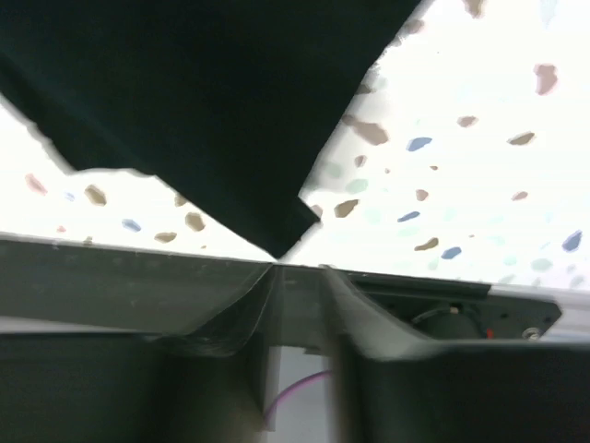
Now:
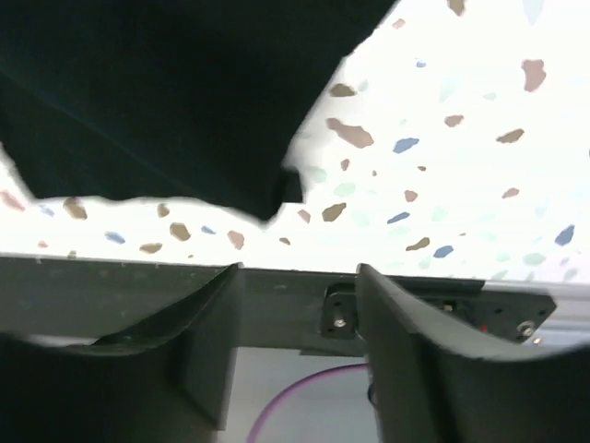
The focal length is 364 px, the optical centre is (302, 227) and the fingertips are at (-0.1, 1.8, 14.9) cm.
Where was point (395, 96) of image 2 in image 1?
[411, 95]
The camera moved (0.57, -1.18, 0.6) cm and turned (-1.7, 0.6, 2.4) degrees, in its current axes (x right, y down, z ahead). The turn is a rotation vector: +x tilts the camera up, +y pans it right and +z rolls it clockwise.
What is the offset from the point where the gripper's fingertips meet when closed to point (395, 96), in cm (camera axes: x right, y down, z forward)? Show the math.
Match in image 1: (411, 95)
Lens distortion: small
With the camera's turn undone = (411, 95) rotated by (1.7, -0.6, -2.4) degrees = (402, 79)
Shift in y = 79 - 96 = -17 px
Pixels from centre = 79 - 227 = -148 px
Depth = (focal length * move down - pixels from centre * move ahead) / shift = (364 * (-1.18) - (-148) * 0.6) / (-17) = (-429.52 - (-88.8)) / (-17) = -340.72 / (-17) = 20.0 cm
Right of the camera = (x - centre x) * depth / focal length = (395 - 302) * 20.0 / 364 = 5.1 cm
Down from the camera = (y - centre y) * depth / focal length = (96 - 227) * 20.0 / 364 = -7.2 cm
Offset = (right, down, depth) - fingertips = (5.1, -7.2, 20.0) - (-0.1, 1.8, 14.9) = (5.2, -9.0, 5.1) cm
Between the fingers? no
